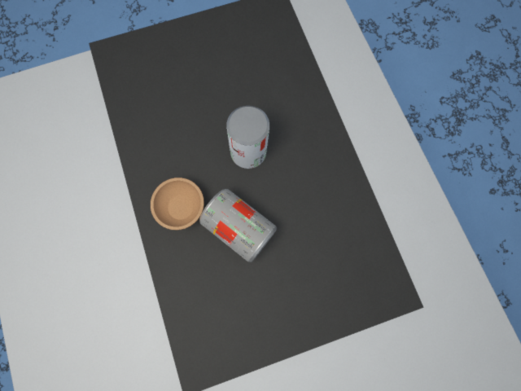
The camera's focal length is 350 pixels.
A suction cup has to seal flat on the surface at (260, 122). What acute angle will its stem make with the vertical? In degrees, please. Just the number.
0

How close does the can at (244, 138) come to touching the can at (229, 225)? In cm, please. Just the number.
6

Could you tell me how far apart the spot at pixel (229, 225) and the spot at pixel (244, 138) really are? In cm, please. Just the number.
14

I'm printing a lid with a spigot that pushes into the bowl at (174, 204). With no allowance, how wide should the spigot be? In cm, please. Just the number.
8

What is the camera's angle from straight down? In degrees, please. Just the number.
14

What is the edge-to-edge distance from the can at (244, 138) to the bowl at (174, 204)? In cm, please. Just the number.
8

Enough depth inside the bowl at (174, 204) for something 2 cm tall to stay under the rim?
Yes

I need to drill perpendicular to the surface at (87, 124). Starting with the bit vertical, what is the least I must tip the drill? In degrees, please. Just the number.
0

